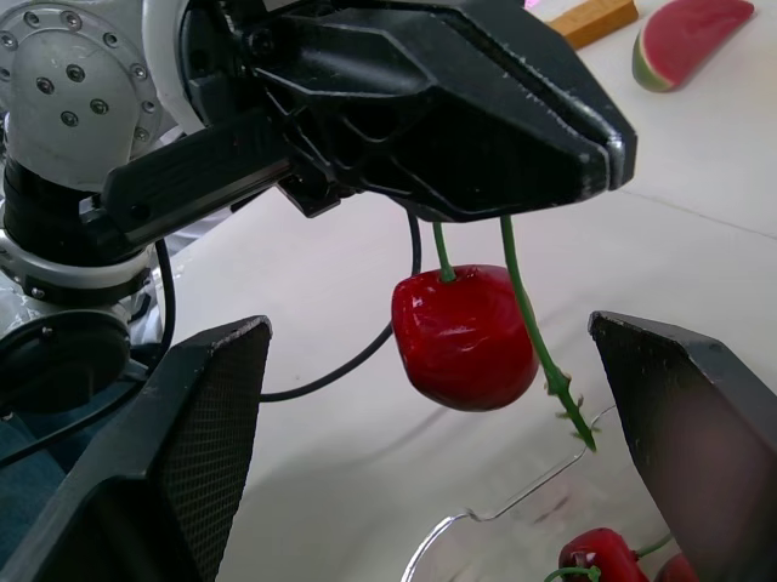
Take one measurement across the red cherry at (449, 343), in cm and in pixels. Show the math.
True size ~ 2.5 cm
Endpoints: (403, 359), (522, 320)
Size in the image = sqrt((522 - 403)**2 + (359 - 320)**2) = 125 px
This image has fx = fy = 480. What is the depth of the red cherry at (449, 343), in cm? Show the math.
Depth = focal length * true size / size in the image = 480 * 2.5 / 125 = 9.6 cm
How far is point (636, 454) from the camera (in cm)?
8.2
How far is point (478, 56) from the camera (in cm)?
6.2
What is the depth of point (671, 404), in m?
0.07
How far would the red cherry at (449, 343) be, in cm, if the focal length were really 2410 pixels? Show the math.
Depth = focal length * true size / size in the image = 2410 * 2.5 / 125 = 48.2 cm
